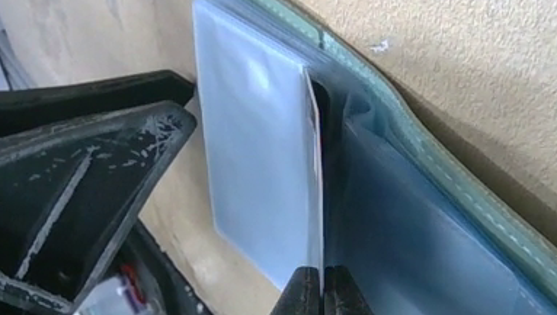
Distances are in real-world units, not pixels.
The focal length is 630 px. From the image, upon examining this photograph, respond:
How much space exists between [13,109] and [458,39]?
0.17 m

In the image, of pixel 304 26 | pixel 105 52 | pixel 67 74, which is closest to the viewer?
pixel 304 26

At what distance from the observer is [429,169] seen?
129 mm

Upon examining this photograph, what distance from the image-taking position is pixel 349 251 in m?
0.16

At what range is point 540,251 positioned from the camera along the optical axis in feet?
0.36

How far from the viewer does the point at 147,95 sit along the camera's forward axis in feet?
0.78

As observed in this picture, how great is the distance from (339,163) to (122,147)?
0.310ft

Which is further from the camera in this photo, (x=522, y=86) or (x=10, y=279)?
(x=10, y=279)

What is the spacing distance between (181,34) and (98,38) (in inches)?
4.67

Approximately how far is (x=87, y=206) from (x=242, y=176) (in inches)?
2.39

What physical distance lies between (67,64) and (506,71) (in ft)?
1.22

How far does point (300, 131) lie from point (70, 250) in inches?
4.41

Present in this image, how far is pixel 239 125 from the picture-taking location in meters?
0.19

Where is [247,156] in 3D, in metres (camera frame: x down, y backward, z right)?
(0.000, -0.192, -0.009)

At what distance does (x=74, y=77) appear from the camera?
17.09 inches

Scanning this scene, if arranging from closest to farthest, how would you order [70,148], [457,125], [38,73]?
[457,125]
[70,148]
[38,73]

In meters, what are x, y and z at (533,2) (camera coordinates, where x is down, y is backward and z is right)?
(-0.025, -0.101, 0.041)

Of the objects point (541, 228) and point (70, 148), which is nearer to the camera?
point (541, 228)

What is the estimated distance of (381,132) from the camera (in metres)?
0.14

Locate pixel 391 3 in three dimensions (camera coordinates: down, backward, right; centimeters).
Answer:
(-3.1, -13.1, 2.3)

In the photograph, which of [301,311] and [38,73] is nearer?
[301,311]

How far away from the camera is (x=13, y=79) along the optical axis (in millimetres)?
669

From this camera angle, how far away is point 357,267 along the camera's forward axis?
0.16 meters
